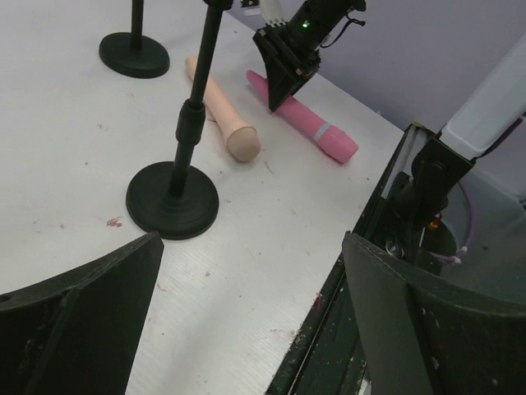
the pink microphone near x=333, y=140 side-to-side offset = Right by 11.6 centimetres.
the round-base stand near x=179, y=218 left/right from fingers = Left by 9.2 centimetres.
